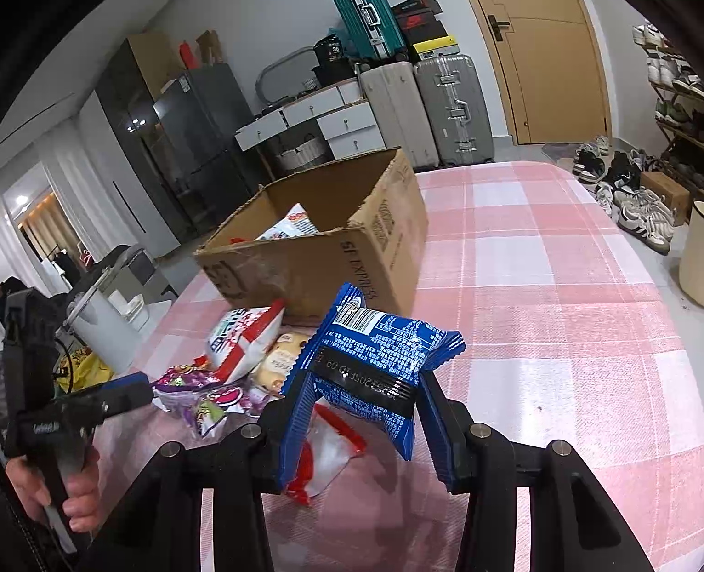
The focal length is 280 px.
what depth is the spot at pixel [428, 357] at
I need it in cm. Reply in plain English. The distance from the camera to the spot at pixel [428, 357] is 11.0 centimetres.
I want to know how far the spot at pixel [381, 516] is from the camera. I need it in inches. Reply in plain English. The spot at pixel [381, 516] lies at roughly 5.2 inches from the camera.
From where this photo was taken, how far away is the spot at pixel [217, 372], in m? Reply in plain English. In this image, the depth of the spot at pixel [217, 372] is roughly 0.208 metres.
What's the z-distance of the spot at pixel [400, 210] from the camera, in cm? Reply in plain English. The spot at pixel [400, 210] lies at roughly 24.9 centimetres from the camera.
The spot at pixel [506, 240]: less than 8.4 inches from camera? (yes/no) no
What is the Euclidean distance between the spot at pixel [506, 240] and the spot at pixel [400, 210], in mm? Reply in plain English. From the spot at pixel [506, 240] to the spot at pixel [400, 210] it is 138 millimetres.
